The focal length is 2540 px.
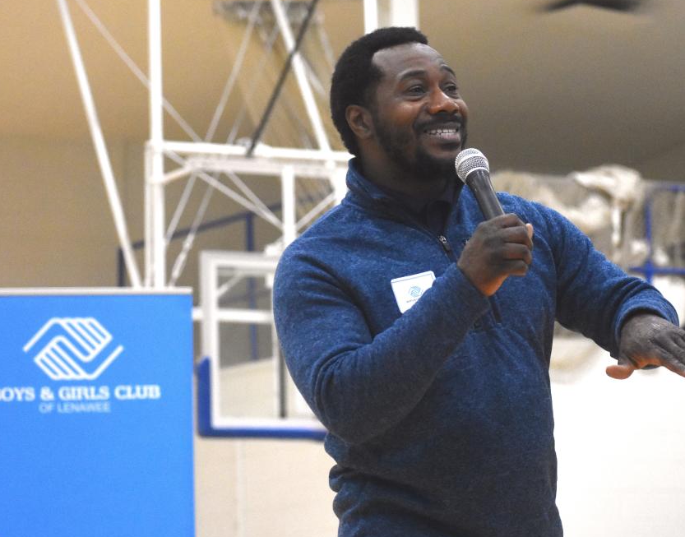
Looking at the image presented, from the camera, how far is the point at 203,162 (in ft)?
43.9

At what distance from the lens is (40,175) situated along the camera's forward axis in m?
22.8

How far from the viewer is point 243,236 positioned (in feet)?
78.9

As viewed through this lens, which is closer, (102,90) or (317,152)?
(317,152)

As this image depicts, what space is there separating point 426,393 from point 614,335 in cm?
35

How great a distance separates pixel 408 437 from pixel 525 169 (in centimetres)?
2226

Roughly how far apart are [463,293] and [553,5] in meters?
14.8

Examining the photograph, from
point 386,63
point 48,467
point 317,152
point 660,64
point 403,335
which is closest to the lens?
point 403,335

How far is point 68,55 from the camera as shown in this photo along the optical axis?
19053 millimetres

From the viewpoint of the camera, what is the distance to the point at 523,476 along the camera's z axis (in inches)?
133

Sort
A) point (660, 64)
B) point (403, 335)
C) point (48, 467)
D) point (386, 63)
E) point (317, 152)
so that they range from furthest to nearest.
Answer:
point (660, 64)
point (317, 152)
point (48, 467)
point (386, 63)
point (403, 335)

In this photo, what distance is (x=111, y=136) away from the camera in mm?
23285

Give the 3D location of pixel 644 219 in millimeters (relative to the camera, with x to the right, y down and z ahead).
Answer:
(1860, -304, 15638)

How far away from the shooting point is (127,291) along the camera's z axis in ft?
33.5

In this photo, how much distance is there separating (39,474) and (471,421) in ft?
22.3

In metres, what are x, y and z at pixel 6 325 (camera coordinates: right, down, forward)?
(-1.34, 0.23, 10.10)

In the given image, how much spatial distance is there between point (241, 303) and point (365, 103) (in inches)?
368

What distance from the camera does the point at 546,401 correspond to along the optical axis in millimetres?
3501

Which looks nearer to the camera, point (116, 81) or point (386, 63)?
point (386, 63)

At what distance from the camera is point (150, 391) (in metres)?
10.1

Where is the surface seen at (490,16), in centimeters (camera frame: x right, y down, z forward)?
(105, -180, 1808)

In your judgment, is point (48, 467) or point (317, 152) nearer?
point (48, 467)

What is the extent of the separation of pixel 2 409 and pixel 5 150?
42.4 feet
